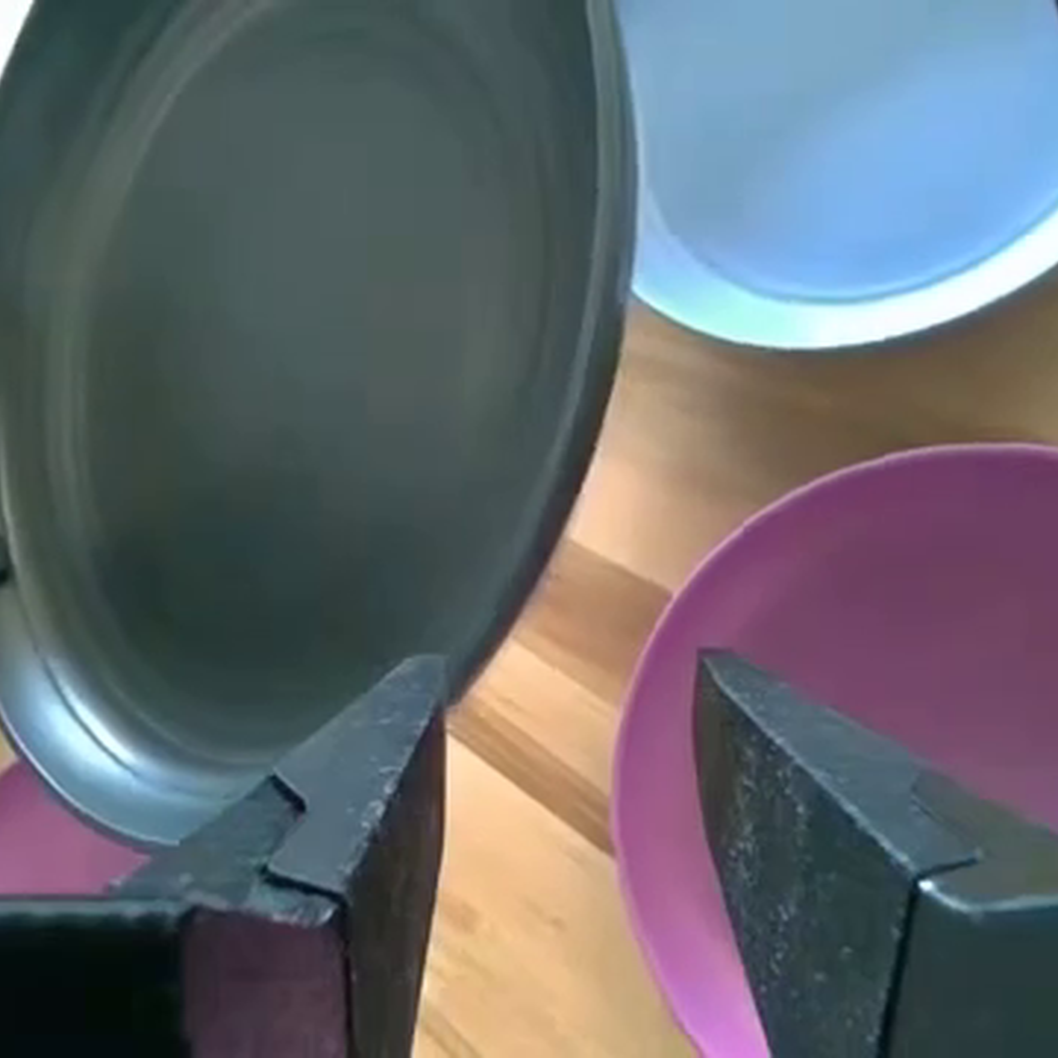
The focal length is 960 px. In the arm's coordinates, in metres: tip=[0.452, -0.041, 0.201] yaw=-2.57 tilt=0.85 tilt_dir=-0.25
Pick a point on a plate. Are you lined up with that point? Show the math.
Plate: at (280, 321)
Spot straight below the gripper: (964, 725)
Error right in the image ≈ -0.079 m
Error up in the image ≈ 0.076 m
Image right, in the arm's axes = (cos(yaw), sin(yaw)) = (cos(-2.57), sin(-2.57)) = (-0.841, -0.541)
Image up, in the arm's axes = (-sin(yaw), cos(yaw)) = (0.541, -0.841)
Move = error right × image right + error up × image up = -0.079 × (-0.841, -0.541) + 0.076 × (0.541, -0.841) = (0.108, -0.021) m
Goal = tip + move = (0.452, -0.041) + (0.108, -0.021) = (0.560, -0.062) m
Distance to move = √(0.108² + (-0.021)²) = 0.110 m
Lined up (within 0.02 m)? 0.110 ≥ 0.02, so no
